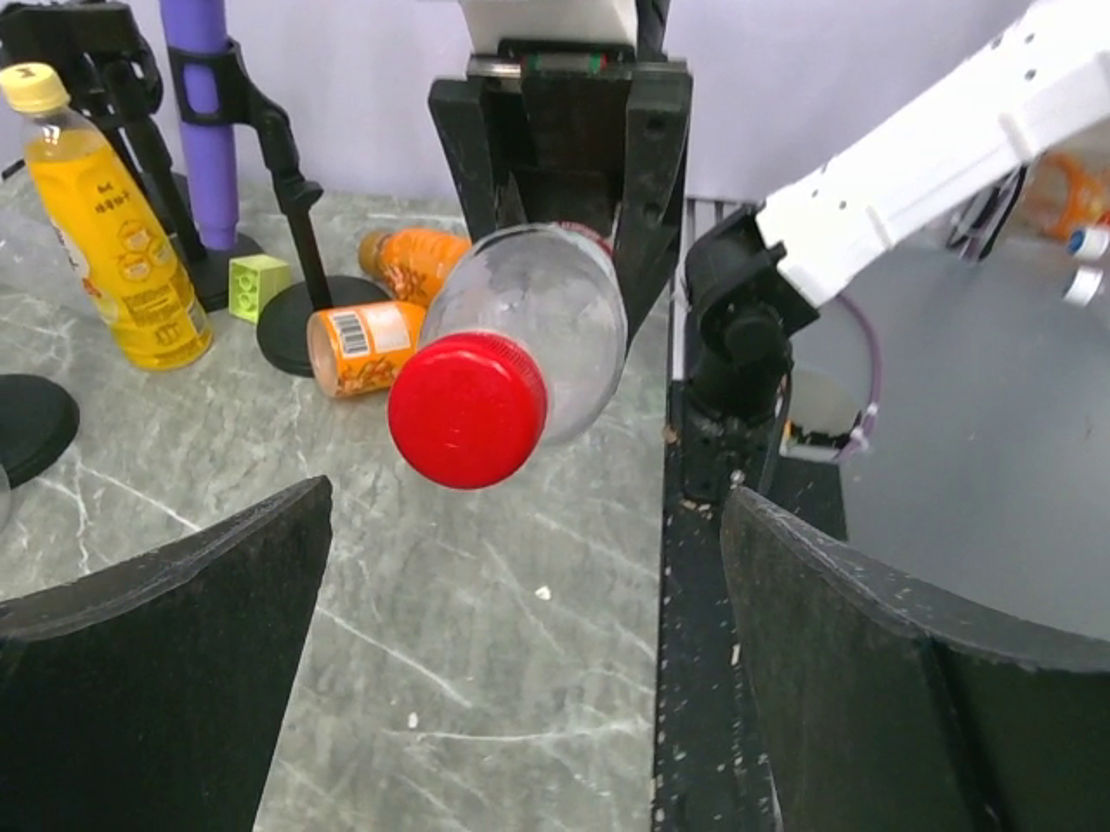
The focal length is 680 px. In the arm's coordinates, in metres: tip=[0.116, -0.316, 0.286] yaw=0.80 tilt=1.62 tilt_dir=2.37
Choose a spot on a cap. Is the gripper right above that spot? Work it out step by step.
Cap: at (469, 409)
Spot straight below the gripper: (525, 500)
Gap right in the picture ~ -0.011 m
Gap up in the picture ~ 0.004 m
Picture right, in the arm's axes = (cos(yaw), sin(yaw)) = (cos(0.80), sin(0.80)) = (0.697, 0.717)
Picture up, in the arm's axes = (-sin(yaw), cos(yaw)) = (-0.717, 0.697)
Move = gap right * picture right + gap up * picture up = -0.011 * (0.697, 0.717) + 0.004 * (-0.717, 0.697) = (-0.011, -0.005) m
Target = tip + move = (0.116, -0.316) + (-0.011, -0.005) = (0.105, -0.321) m
Length of the move = sqrt((-0.011)**2 + (-0.005)**2) = 0.012 m
Lined up (within 0.02 m)? 0.012 < 0.02, so yes
